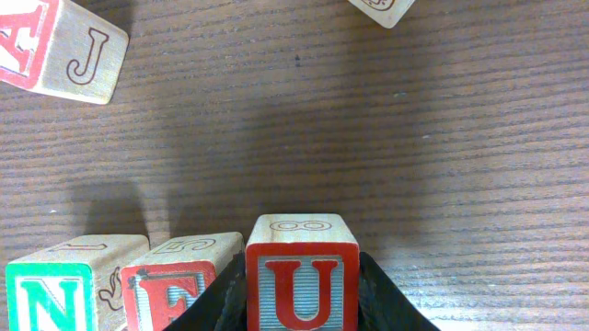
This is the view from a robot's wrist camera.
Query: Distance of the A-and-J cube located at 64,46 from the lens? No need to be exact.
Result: Roughly 9 cm.
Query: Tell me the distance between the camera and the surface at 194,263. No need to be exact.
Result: Roughly 9 cm.
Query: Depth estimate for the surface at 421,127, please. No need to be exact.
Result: Roughly 11 cm.
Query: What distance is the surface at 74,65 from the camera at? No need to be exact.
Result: Roughly 10 cm.
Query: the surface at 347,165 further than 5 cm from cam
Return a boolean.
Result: True
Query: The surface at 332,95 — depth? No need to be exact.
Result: Roughly 11 cm.
